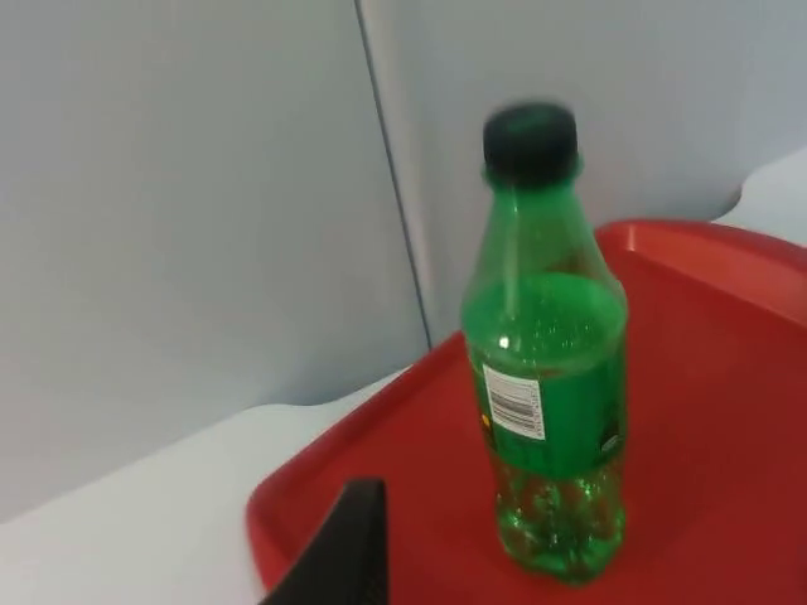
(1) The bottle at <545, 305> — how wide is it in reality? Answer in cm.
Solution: 5.7 centimeters
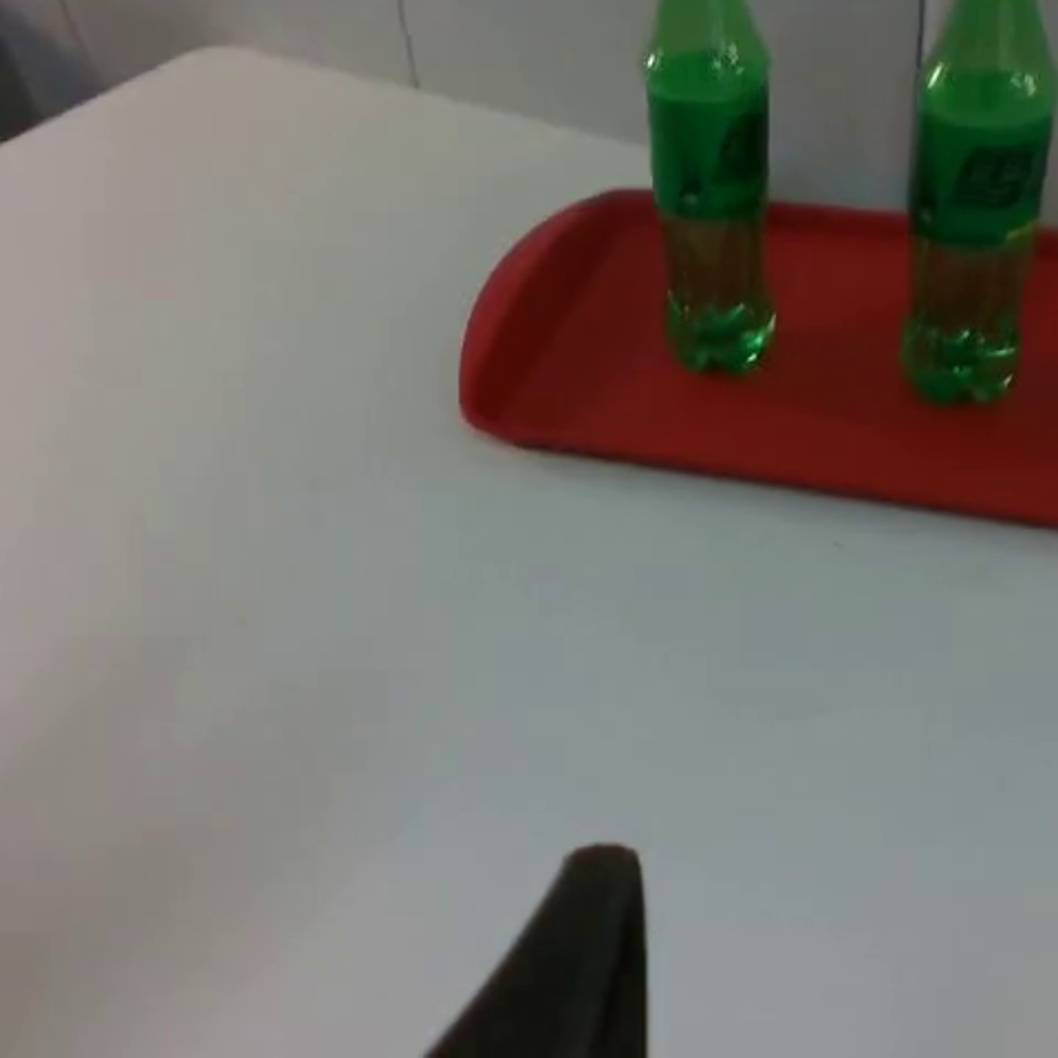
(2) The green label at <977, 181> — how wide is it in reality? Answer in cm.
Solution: 5.7 centimeters
